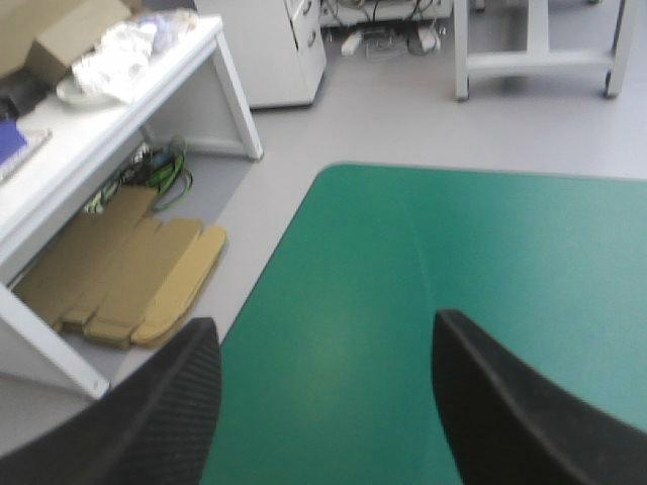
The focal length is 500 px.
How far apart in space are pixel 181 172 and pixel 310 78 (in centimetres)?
66.7

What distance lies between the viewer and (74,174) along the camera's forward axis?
1.04 meters

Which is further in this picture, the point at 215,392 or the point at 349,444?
the point at 349,444

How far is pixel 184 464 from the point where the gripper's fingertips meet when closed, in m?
0.04

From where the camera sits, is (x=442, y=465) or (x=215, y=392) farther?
(x=442, y=465)

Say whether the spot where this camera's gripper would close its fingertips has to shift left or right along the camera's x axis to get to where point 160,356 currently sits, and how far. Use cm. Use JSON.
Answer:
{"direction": "left", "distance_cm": 3.2}

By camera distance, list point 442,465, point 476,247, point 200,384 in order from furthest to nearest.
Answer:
point 476,247, point 442,465, point 200,384

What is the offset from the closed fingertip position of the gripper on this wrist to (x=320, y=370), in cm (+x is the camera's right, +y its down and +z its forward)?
(0.0, 9.4, 29.1)

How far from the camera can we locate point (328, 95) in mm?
2230

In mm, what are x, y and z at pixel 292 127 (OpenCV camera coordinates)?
(-113, -379, 2104)

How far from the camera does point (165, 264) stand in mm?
1753

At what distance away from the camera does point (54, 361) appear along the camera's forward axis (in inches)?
49.71

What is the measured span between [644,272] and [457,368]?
1.321ft

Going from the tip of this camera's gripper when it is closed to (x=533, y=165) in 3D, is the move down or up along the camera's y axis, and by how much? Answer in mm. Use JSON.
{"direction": "up", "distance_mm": 197}

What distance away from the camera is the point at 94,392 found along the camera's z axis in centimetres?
142.3

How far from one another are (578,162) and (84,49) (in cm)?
142.1

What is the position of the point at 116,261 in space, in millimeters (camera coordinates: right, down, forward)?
(-732, 158, 1816)

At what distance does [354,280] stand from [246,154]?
164.0 centimetres

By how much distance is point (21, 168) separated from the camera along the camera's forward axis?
103.7 cm

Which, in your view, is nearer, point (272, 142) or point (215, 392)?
point (215, 392)

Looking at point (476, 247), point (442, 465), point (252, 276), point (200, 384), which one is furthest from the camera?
point (252, 276)

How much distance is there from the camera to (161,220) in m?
1.93

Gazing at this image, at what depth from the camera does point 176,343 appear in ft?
0.33

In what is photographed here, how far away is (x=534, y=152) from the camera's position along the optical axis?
5.364ft

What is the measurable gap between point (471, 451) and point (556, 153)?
169.6cm

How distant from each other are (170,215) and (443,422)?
190.2cm

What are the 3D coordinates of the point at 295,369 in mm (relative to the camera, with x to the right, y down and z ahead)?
(-20, 126, 416)
